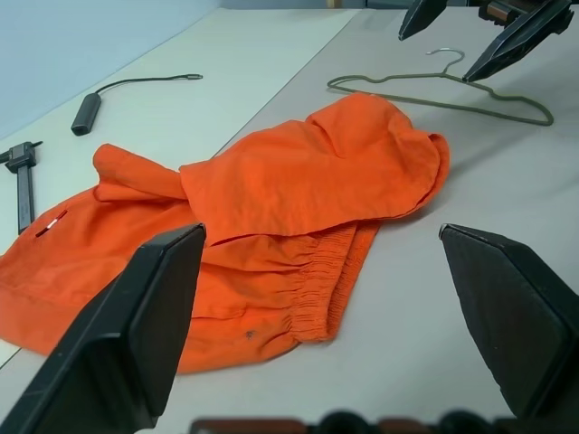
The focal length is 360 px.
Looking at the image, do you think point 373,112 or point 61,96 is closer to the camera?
point 373,112

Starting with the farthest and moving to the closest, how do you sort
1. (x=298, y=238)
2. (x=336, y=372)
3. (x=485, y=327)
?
1. (x=298, y=238)
2. (x=336, y=372)
3. (x=485, y=327)

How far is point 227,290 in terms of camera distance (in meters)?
0.26

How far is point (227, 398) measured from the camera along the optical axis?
22.7 centimetres

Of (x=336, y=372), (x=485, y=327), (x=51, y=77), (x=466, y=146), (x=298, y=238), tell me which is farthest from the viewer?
(x=51, y=77)

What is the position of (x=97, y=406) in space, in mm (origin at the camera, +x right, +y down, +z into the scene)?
(-33, 33, 61)

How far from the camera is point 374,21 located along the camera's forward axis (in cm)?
67.6

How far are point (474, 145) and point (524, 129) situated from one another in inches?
2.24

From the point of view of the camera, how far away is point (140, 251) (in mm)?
79

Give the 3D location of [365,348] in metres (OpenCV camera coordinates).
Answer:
(0.053, 0.087, 0.238)

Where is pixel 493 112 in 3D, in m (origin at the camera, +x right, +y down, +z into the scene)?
(0.232, -0.119, 0.396)

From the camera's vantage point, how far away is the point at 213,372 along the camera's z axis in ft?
0.79

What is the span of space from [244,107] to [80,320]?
480 mm

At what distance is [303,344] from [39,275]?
239 millimetres

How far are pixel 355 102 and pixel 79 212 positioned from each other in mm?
301

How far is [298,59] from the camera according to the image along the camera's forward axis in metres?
0.60

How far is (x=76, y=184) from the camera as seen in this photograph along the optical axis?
0.44 metres

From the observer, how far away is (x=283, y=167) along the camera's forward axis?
32.5 centimetres

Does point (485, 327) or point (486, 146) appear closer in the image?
point (485, 327)

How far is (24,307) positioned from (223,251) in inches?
6.80

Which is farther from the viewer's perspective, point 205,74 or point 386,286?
point 205,74

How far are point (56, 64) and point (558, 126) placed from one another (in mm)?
729

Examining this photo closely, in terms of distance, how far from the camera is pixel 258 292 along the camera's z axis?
26.7cm
